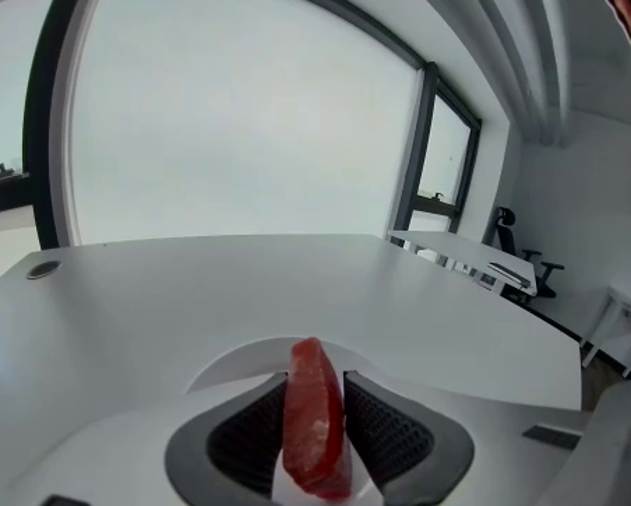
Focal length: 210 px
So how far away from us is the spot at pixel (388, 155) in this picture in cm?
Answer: 113.0cm
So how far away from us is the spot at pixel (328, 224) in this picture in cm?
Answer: 108.5cm
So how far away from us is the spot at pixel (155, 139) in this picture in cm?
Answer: 56.3cm
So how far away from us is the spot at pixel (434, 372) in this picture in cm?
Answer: 17.9cm
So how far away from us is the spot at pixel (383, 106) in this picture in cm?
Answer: 98.5cm
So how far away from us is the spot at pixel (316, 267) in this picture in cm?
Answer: 37.3cm
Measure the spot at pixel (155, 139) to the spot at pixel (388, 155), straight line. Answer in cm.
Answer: 111.1cm
